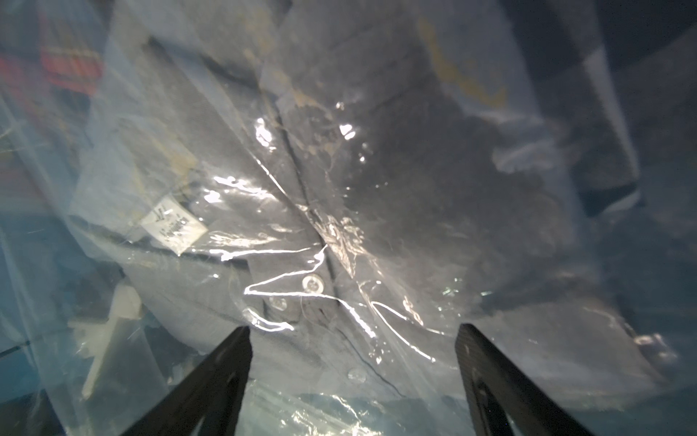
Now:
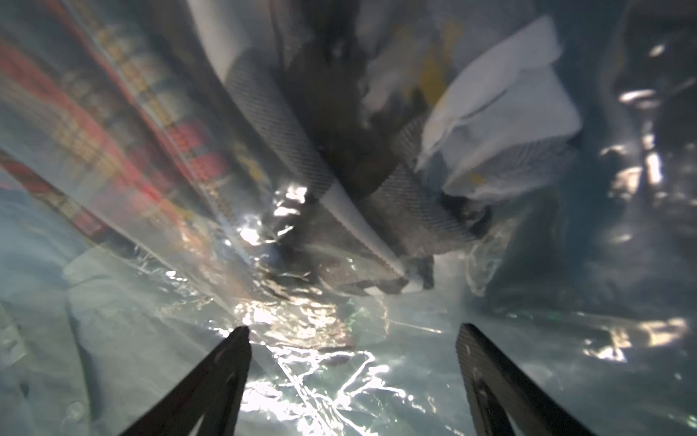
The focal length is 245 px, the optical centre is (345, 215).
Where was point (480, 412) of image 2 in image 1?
on the gripper
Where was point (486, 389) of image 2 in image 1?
on the gripper
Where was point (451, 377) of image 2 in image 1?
[538, 356]
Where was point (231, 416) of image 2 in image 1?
on the gripper
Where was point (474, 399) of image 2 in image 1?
on the gripper
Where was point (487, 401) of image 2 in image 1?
on the gripper
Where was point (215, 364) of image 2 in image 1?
on the gripper
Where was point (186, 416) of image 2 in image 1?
on the gripper
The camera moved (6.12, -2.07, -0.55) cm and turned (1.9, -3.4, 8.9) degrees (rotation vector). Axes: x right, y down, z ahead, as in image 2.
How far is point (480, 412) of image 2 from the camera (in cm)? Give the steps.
Same point in image 1: it moves with the camera, so can't triangulate
Depth by eye ≈ 8.2 cm
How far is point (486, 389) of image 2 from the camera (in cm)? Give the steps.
Same point in image 1: it moves with the camera, so can't triangulate
Depth by eye ≈ 8.2 cm
